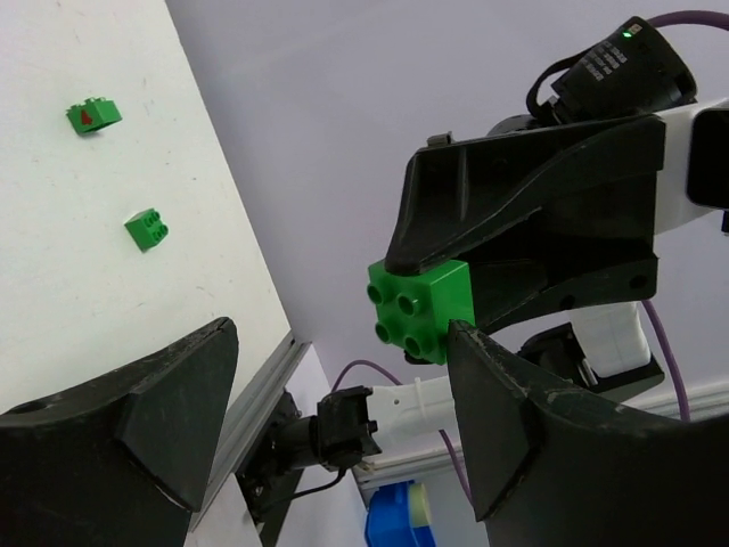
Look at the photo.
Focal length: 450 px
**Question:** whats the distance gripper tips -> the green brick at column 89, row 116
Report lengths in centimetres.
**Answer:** Approximately 39.4 cm.

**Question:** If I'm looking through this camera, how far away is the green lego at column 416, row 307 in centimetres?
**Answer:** Approximately 14.4 cm.

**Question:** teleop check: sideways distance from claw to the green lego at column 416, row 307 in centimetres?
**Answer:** Right: 2.5 cm.

